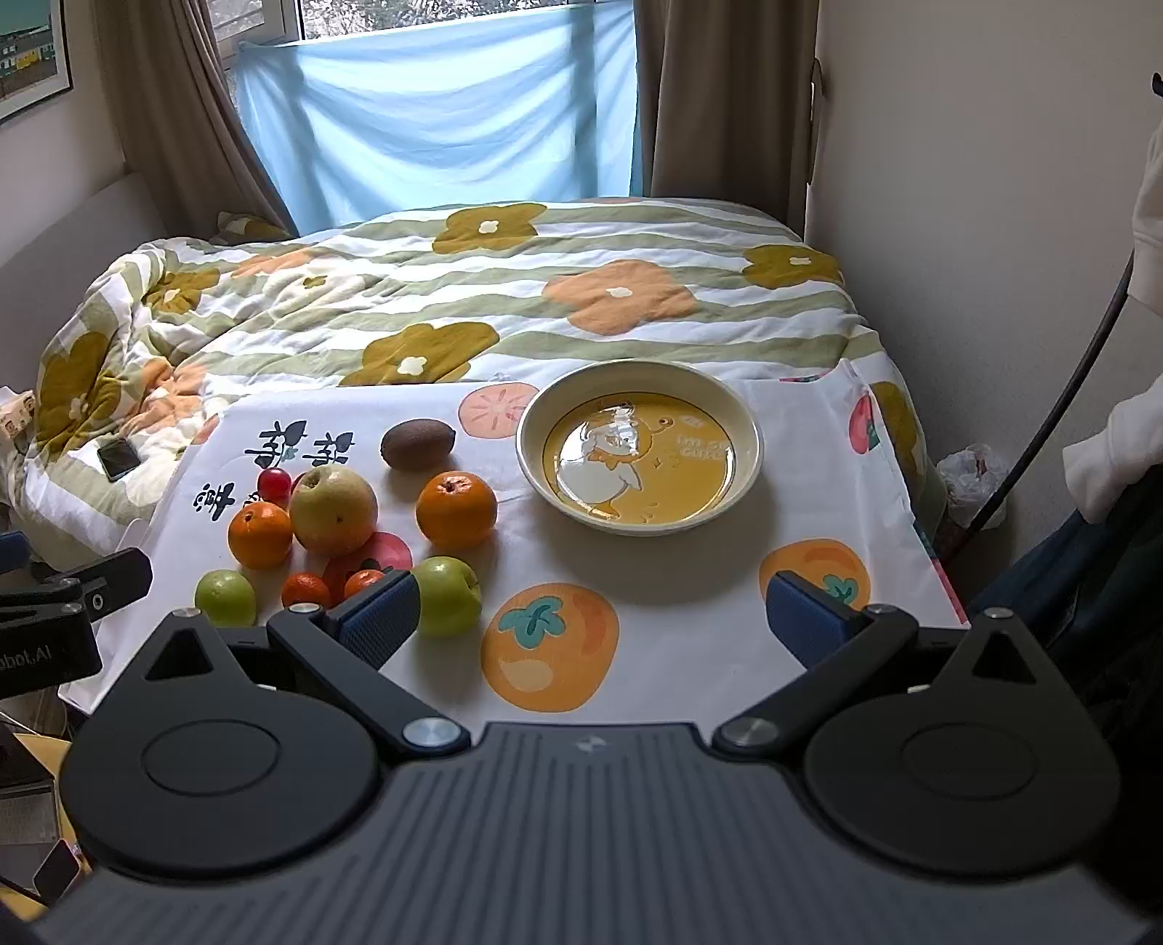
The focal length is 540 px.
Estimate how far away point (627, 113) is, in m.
1.472
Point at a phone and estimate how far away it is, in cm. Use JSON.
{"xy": [123, 464], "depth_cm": 74.4}
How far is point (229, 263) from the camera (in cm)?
120.7
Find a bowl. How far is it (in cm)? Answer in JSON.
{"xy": [636, 448], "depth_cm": 47.0}
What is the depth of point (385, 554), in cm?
40.3
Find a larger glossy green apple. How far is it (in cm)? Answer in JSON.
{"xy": [450, 589], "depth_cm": 33.2}
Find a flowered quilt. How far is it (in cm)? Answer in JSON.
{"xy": [530, 293], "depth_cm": 103.4}
